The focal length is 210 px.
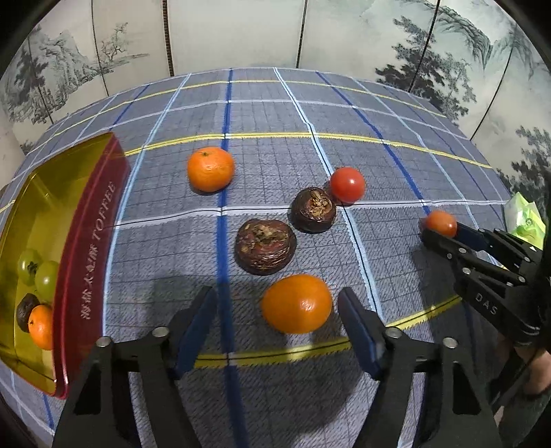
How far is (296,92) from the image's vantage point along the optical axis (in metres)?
0.314

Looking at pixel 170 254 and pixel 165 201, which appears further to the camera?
pixel 165 201

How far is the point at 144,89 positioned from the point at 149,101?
113 mm

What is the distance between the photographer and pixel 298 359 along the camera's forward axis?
0.114 metres

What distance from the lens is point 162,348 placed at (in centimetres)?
6.2

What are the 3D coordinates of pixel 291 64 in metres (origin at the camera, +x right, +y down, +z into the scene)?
(0.061, -0.668, 0.642)

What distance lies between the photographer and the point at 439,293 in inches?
5.52

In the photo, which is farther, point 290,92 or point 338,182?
point 290,92

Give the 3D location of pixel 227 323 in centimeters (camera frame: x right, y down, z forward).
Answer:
(-3.1, 5.7, 12.2)

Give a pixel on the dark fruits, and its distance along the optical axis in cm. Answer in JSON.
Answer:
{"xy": [264, 246], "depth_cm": 13.0}

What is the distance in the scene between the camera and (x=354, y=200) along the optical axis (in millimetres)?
170

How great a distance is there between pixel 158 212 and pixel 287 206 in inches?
4.42

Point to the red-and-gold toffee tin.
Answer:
(88, 255)

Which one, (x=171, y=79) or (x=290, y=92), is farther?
(x=171, y=79)

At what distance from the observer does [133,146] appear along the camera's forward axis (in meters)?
0.212

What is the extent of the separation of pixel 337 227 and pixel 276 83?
1.105 feet

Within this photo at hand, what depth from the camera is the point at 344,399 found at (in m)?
0.100

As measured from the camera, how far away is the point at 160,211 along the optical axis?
16.4 cm

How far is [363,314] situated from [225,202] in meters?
0.135
